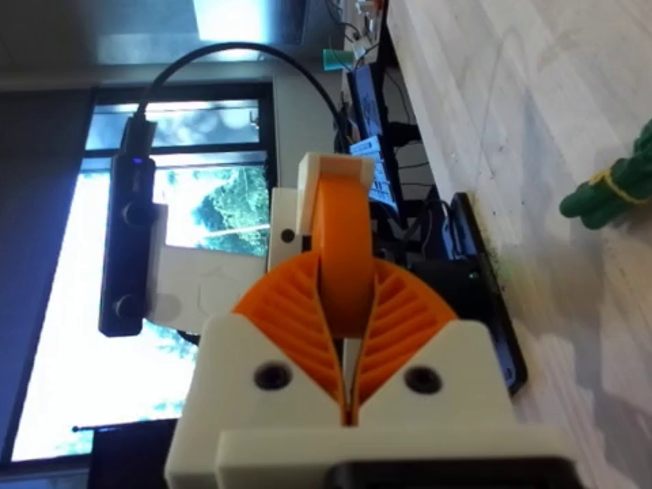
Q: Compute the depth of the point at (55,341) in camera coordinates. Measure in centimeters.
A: 224.8 centimeters
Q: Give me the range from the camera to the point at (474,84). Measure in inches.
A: 17.9 inches
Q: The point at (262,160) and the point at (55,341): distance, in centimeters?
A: 144.7 centimeters
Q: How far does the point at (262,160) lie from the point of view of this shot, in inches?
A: 116.9 inches
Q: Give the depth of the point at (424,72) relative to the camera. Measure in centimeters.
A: 61.4 centimeters
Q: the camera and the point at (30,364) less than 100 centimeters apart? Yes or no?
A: No
